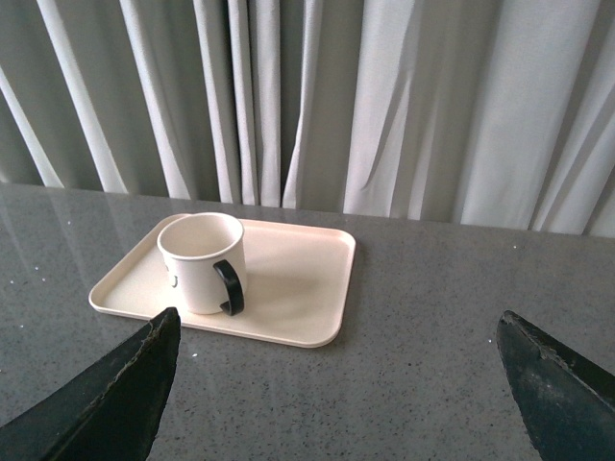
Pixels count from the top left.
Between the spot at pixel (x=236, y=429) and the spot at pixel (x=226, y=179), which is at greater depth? The spot at pixel (x=226, y=179).
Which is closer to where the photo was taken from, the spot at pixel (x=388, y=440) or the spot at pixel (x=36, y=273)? The spot at pixel (x=388, y=440).
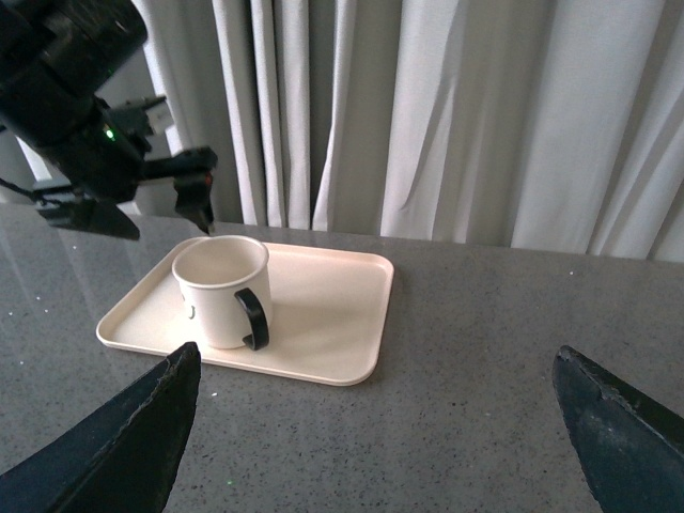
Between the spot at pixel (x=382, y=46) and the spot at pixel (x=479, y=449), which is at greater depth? The spot at pixel (x=382, y=46).
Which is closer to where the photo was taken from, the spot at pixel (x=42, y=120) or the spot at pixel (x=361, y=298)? The spot at pixel (x=42, y=120).
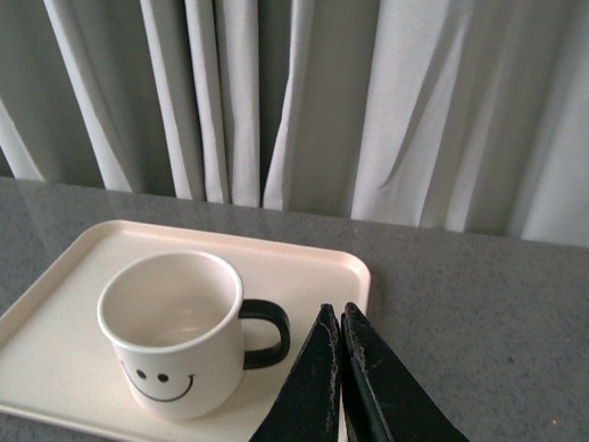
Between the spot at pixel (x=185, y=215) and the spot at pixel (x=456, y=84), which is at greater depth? The spot at pixel (x=185, y=215).
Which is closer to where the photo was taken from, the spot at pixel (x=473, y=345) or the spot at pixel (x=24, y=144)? The spot at pixel (x=473, y=345).
